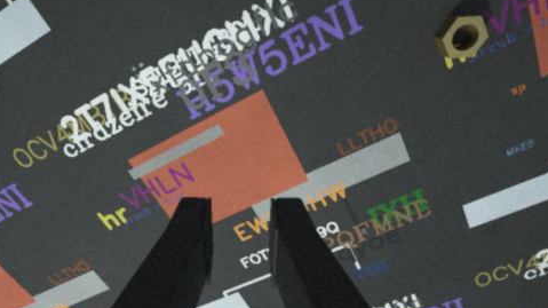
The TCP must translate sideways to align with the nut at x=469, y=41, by 0.12 meters right.
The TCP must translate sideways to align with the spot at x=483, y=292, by 0.18 meters right.
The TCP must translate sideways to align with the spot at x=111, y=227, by 0.09 meters left.
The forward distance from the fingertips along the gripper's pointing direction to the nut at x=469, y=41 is 0.09 meters.
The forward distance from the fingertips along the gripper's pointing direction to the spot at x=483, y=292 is 0.10 meters.
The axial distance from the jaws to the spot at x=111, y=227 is 0.10 meters.
